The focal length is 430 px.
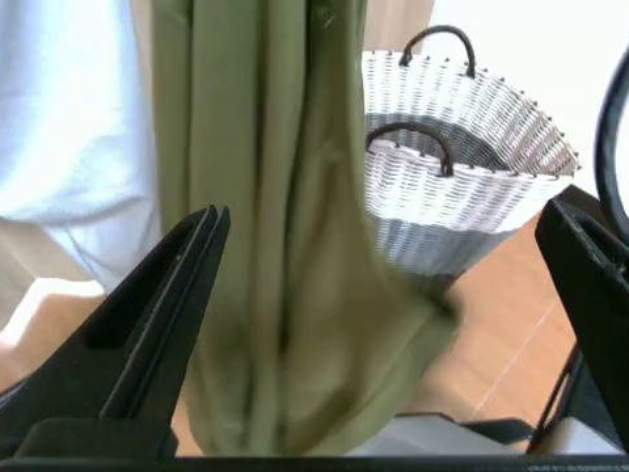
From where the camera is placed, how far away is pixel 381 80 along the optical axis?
3.093 ft

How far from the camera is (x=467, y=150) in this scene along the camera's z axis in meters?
0.96

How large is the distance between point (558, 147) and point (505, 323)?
44.2cm

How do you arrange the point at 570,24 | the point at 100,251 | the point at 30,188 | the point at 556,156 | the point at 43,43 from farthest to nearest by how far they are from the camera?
the point at 570,24, the point at 556,156, the point at 100,251, the point at 30,188, the point at 43,43

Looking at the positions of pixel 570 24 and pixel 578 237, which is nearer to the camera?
pixel 578 237

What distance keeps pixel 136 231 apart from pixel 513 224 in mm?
557

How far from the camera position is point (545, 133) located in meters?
0.80

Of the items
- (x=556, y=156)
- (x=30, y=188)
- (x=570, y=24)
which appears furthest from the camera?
(x=570, y=24)

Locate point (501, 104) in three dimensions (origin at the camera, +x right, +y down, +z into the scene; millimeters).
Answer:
(385, -272, 854)

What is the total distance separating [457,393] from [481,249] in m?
0.34

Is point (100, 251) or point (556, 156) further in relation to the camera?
point (556, 156)

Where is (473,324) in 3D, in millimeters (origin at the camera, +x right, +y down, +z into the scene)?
(379, 210, 993)

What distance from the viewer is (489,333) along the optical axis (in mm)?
985

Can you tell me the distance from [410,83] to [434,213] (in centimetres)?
38.5

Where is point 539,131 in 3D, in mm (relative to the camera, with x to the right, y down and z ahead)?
(445, -207, 815)

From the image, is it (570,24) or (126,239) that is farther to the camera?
(570,24)

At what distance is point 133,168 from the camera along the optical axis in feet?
1.35

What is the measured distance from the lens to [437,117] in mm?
976

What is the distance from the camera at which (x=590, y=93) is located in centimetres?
110.6

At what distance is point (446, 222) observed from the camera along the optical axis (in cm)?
71.7

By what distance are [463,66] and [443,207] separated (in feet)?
1.22

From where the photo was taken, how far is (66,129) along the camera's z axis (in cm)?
36.6

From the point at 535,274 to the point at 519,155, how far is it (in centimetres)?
38.7
